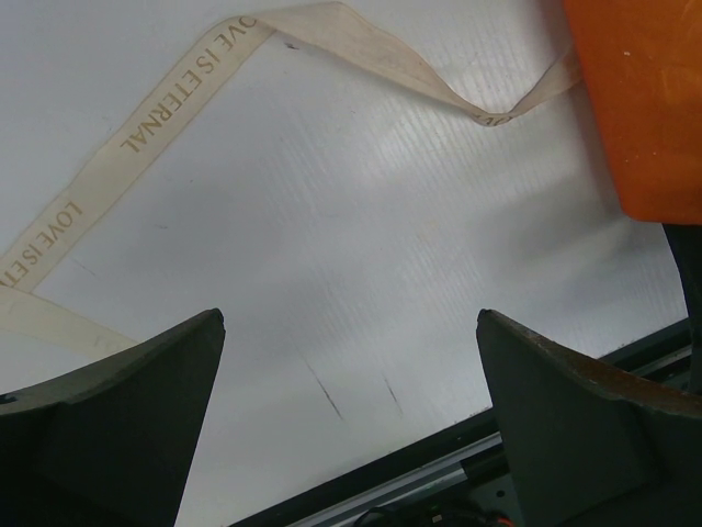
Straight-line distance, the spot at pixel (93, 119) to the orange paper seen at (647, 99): 11.8 inches.
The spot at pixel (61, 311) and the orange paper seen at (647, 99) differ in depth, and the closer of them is the orange paper seen at (647, 99).
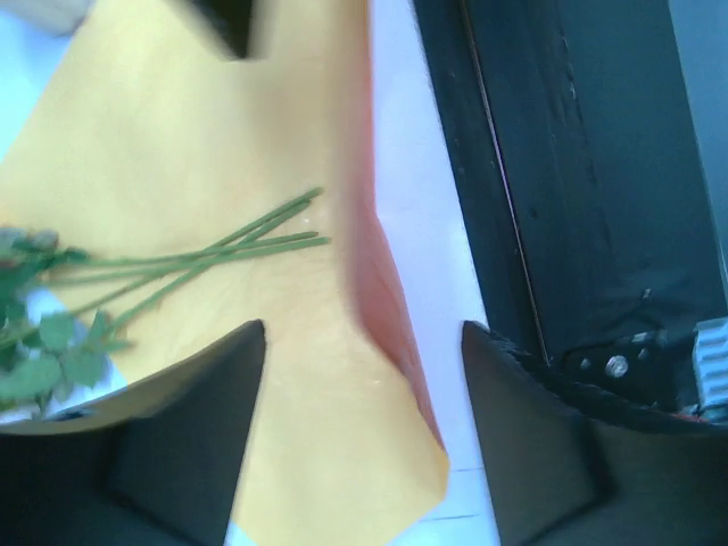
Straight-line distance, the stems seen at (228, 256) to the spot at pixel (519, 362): 13.4 inches.
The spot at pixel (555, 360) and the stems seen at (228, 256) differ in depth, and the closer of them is the spot at pixel (555, 360).
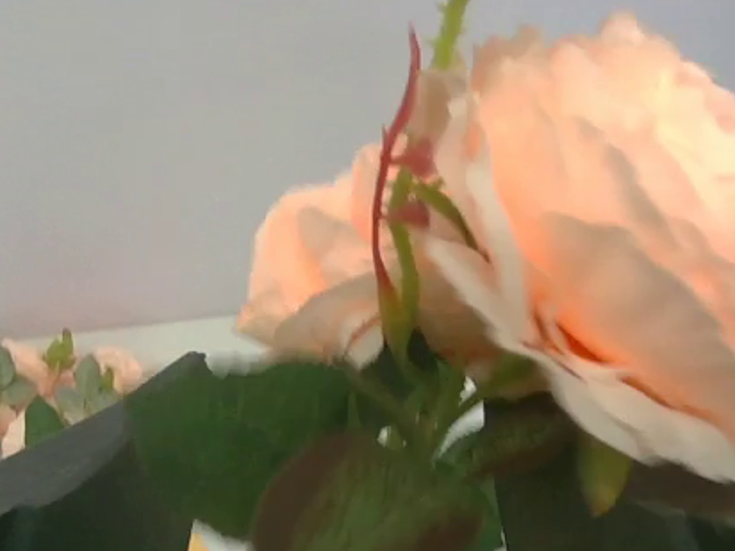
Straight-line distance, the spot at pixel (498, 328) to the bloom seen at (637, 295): 0.7 inches.
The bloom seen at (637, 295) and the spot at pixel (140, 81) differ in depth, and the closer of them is the bloom seen at (637, 295).
